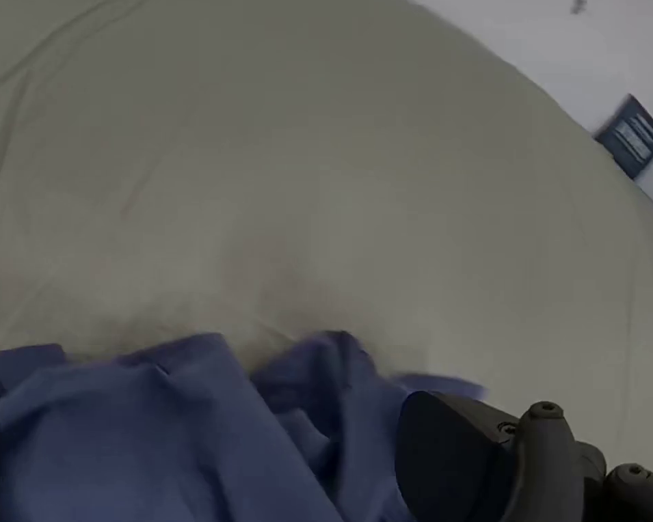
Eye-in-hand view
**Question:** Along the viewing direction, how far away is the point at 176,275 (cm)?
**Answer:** 18.3

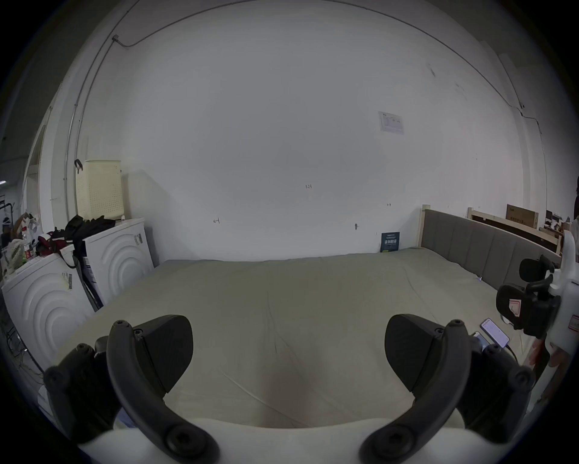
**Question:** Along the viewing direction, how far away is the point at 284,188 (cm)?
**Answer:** 109.6

